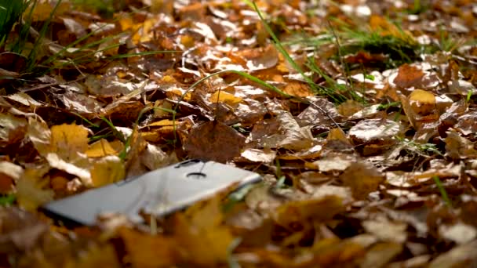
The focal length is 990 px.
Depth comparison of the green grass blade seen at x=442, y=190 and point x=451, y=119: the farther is point x=451, y=119.
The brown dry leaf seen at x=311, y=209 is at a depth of 70.6 cm.
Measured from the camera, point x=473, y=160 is 84.8 cm away.
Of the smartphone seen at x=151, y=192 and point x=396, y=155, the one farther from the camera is point x=396, y=155.
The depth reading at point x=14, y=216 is 66.9 cm.
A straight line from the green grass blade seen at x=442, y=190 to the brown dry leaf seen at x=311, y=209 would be 11.4 cm long.
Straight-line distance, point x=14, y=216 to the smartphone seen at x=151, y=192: 11.9 cm.
